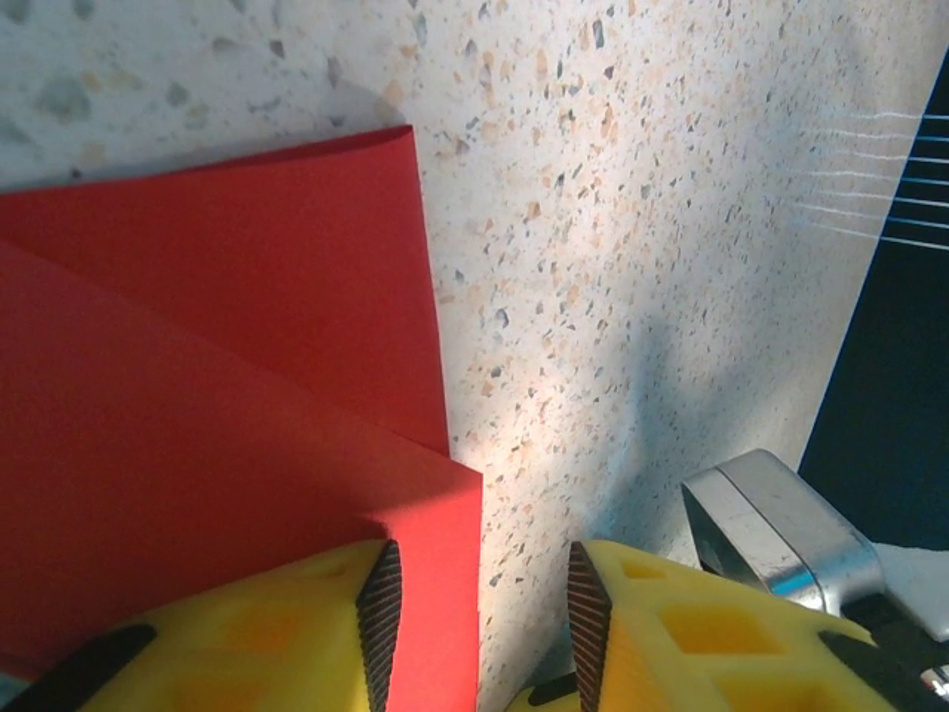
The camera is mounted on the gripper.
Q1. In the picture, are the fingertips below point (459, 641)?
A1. no

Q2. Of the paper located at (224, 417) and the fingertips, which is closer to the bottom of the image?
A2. the fingertips

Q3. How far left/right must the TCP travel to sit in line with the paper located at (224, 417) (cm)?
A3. left: 3.0 cm

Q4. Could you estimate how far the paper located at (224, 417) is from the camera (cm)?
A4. 6.6 cm

